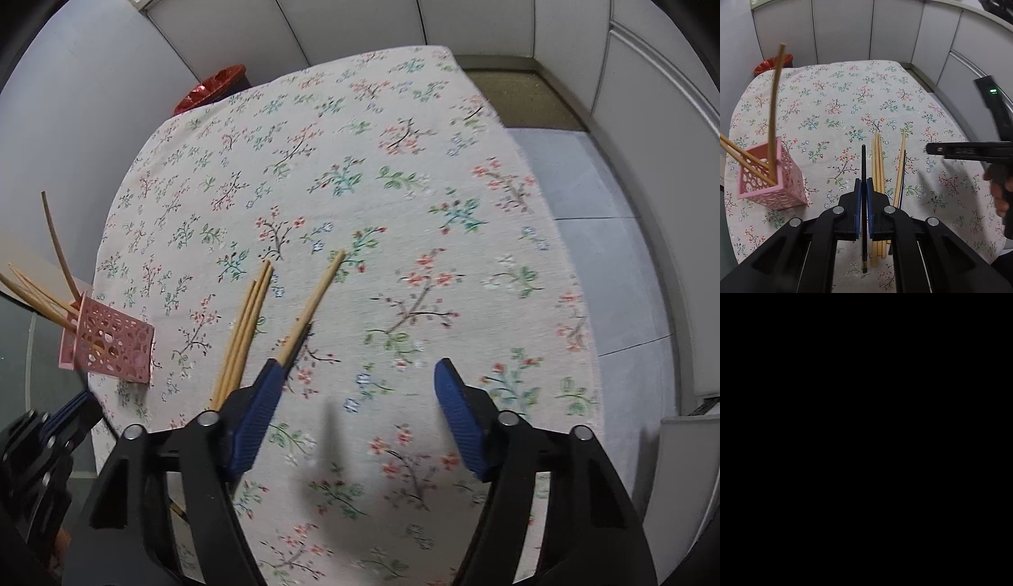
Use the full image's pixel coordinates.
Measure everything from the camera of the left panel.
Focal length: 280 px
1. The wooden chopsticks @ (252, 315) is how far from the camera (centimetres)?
Roughly 20.8 centimetres from the viewpoint.
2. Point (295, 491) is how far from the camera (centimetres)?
Roughly 15.3 centimetres from the viewpoint.
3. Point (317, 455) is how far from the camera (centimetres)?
Roughly 15.9 centimetres from the viewpoint.
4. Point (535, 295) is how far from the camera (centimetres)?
Roughly 15.3 centimetres from the viewpoint.
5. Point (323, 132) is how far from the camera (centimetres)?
Roughly 26.2 centimetres from the viewpoint.
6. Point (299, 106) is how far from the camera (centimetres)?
Roughly 29.4 centimetres from the viewpoint.
